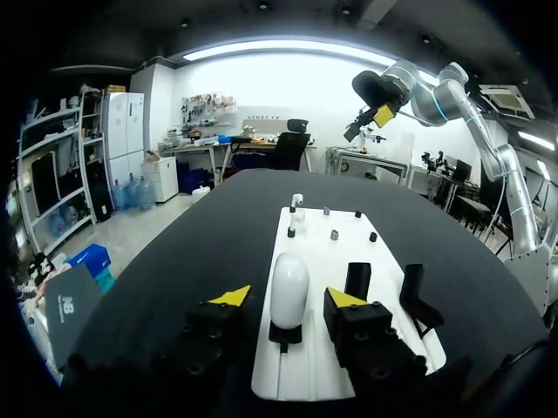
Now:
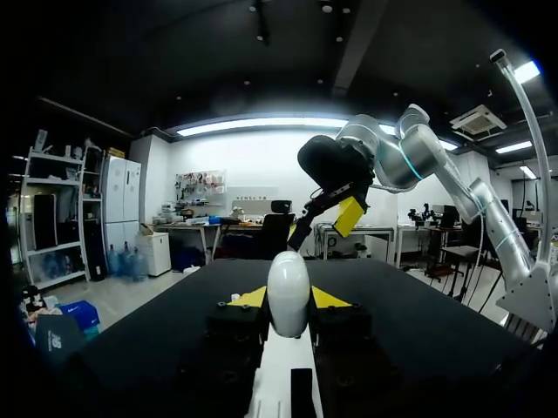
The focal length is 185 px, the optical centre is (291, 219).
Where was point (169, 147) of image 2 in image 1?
[174, 73]
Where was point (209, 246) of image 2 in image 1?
[218, 166]
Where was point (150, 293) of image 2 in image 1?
[159, 221]
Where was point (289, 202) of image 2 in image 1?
[306, 122]
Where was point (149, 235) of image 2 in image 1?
[156, 161]
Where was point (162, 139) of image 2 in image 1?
[166, 66]
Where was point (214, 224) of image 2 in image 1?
[225, 143]
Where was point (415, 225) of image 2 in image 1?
[427, 169]
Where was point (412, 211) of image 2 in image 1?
[427, 154]
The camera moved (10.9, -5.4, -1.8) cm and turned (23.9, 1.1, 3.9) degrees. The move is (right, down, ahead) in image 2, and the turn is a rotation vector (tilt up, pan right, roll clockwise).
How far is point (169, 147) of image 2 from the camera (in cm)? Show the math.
Same point in image 1: (174, 73)
Lens distortion: too large to triangulate
Estimated depth: about 318.9 cm
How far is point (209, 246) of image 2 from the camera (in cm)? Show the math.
Same point in image 1: (218, 166)
Lens distortion: too large to triangulate
Estimated depth: about 293.9 cm
